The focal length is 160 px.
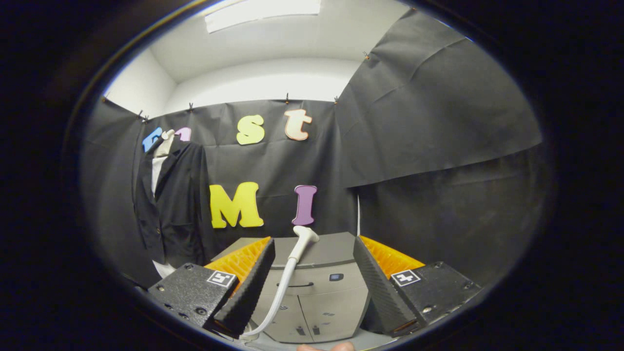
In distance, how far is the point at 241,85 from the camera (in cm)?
104.6

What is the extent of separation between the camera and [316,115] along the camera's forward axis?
1070 mm

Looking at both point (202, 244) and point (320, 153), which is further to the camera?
point (320, 153)

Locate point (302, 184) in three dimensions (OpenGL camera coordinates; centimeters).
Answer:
(-8.8, -4.5, -98.3)

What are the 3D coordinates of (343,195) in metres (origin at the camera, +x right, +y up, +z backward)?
(0.169, -0.129, -0.969)

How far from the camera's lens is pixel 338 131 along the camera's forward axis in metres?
1.040

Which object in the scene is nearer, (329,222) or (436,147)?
(436,147)

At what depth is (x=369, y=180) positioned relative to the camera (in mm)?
744

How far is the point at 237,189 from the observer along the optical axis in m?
0.869

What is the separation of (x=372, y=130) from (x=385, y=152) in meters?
0.152

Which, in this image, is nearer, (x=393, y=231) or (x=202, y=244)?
(x=202, y=244)

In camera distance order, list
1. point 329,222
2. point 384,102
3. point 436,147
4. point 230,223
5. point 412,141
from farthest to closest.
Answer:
point 329,222 > point 230,223 > point 384,102 > point 412,141 > point 436,147

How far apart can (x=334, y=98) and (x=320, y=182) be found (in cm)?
77.5

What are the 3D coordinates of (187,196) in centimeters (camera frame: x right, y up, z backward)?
(-48.0, -7.9, -43.1)

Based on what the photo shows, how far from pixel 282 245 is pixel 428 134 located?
2.325 ft

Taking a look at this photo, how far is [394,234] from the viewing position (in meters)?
0.626

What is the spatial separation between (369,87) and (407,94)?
0.874 feet

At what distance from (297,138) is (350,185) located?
49.5 cm

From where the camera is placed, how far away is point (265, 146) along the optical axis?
0.962 meters

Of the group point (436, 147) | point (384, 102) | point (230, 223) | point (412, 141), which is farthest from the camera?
point (230, 223)

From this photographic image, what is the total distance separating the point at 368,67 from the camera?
1.950 feet

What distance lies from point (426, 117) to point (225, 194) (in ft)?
3.544

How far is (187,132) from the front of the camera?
81.1 centimetres
